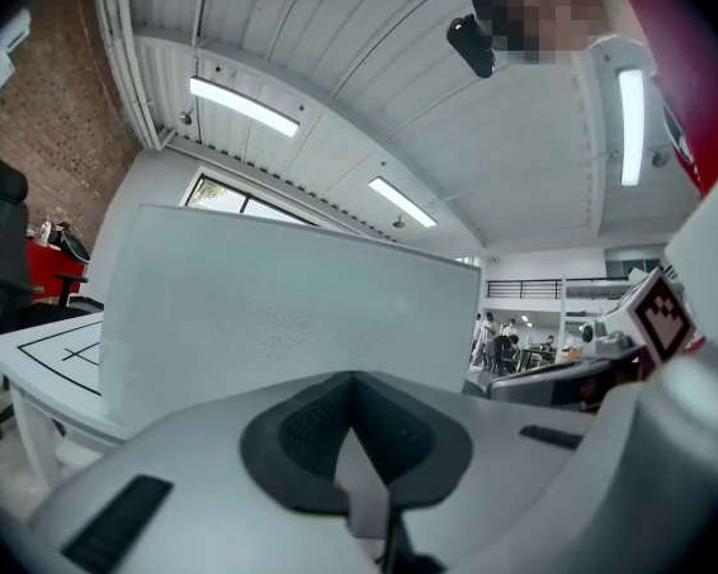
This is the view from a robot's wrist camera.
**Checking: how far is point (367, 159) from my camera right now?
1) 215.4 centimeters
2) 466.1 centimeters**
1

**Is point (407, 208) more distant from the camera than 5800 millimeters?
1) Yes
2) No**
2

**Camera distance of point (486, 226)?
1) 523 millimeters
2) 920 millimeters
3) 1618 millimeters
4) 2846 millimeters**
4

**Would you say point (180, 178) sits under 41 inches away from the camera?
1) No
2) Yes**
1

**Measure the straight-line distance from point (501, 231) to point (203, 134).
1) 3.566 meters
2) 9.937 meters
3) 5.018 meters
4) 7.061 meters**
3

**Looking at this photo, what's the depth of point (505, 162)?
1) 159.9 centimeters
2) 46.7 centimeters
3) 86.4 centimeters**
1

